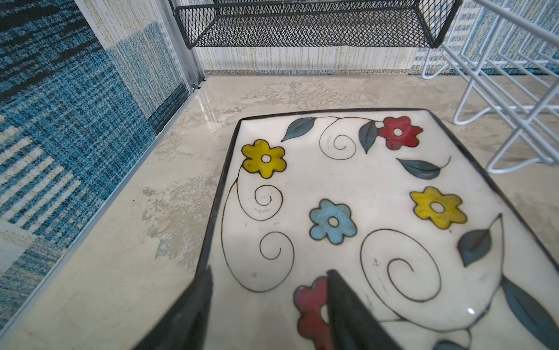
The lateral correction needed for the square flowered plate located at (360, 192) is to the right.
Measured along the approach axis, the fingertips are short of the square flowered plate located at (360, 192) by 3.0 inches.
